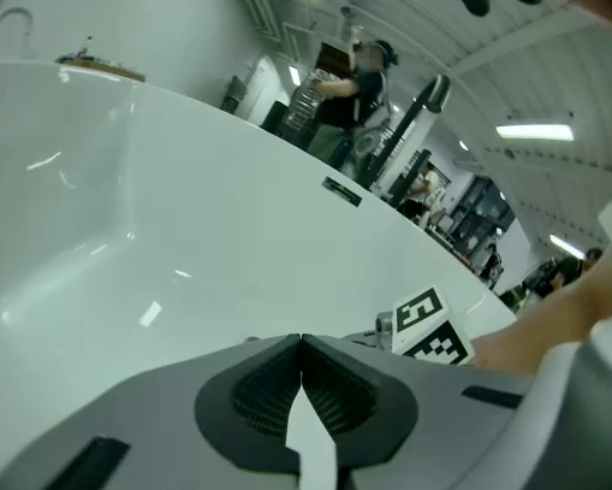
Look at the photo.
Query: Which one's nearer, the point at <241, 295> or the point at <250, 75>?
Result: the point at <241, 295>
Query: Length of the straight line joining the point at <247, 192> and the point at <231, 92>? Roughly is fine.
Result: 153 inches
Query: Which sits further from the lens, the point at <231, 92> or the point at <201, 273>?
Result: the point at <231, 92>
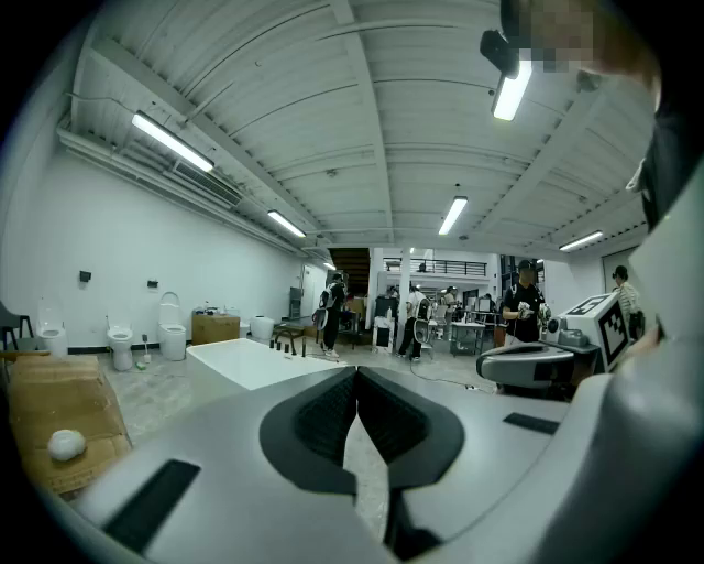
Query: Which one's nearer, the point at <468, 229> or the point at <414, 204>?
Result: the point at <414, 204>
Query: Length of the straight line joining the point at <405, 154> and the point at <381, 217>? Roughly is fine.
Result: 66 inches
Query: Which sits further from the lens, the point at <259, 311> or the point at <405, 154>?
Result: the point at <259, 311>
